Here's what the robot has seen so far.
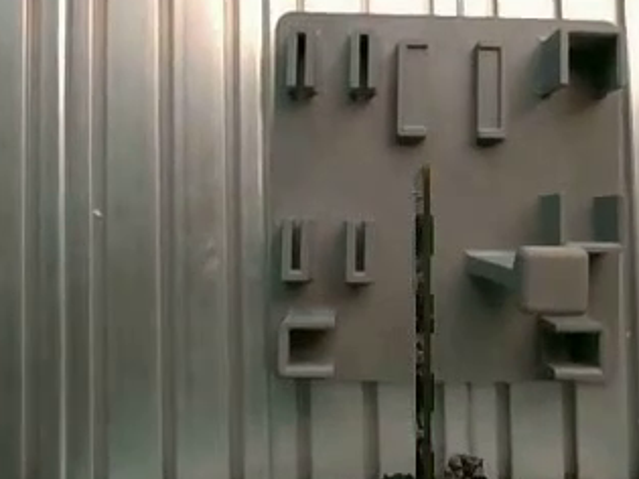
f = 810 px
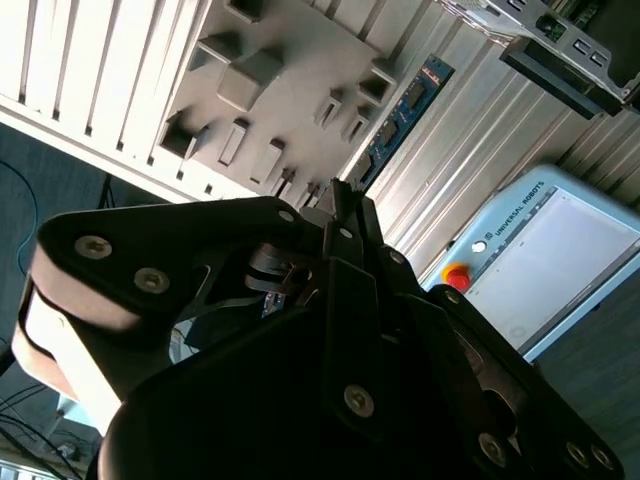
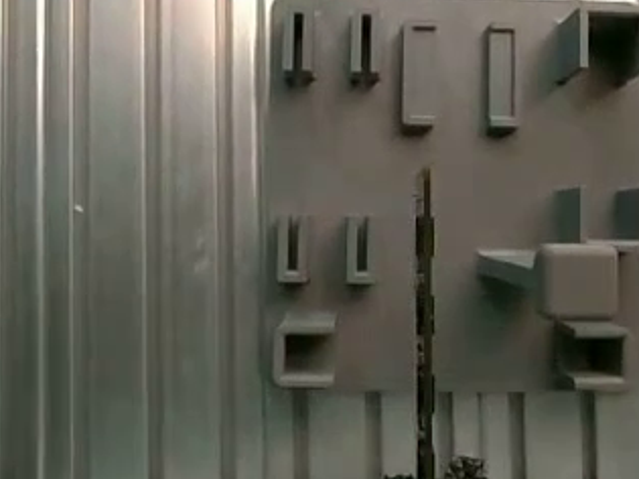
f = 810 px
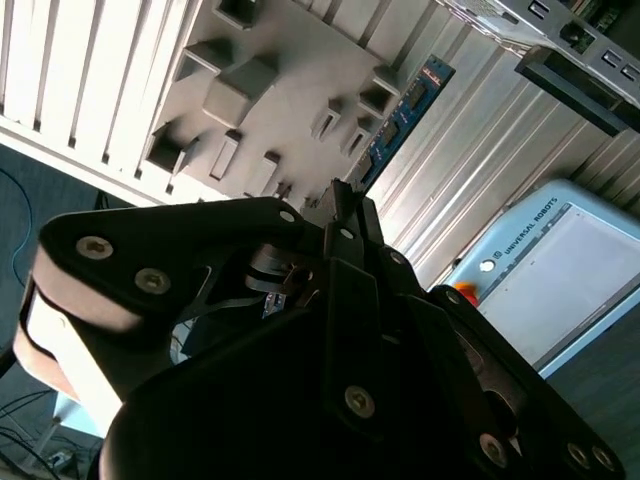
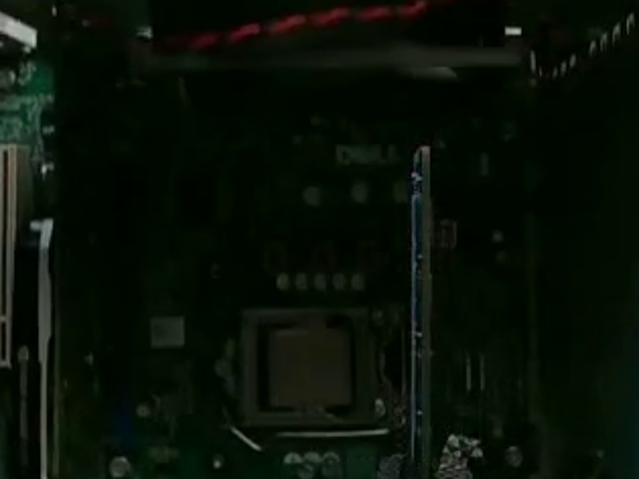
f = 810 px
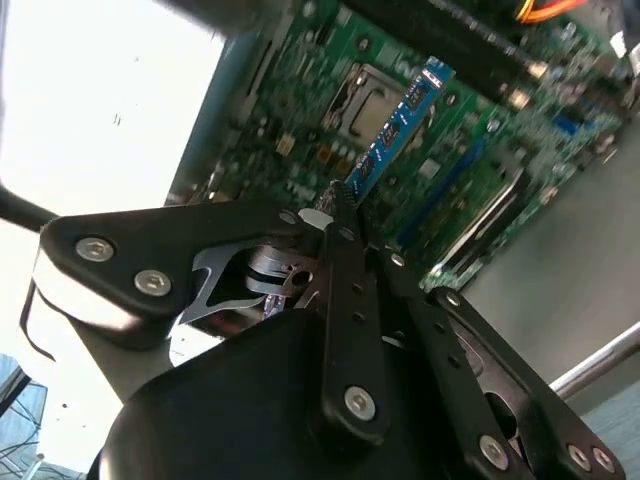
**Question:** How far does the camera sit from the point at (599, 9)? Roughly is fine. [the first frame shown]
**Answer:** About 47 cm

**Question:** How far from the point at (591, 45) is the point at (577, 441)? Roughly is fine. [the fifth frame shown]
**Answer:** About 14 cm

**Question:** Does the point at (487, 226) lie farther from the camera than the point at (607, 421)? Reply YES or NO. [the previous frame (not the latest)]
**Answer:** YES

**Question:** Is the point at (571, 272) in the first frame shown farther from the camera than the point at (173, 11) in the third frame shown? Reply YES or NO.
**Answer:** NO

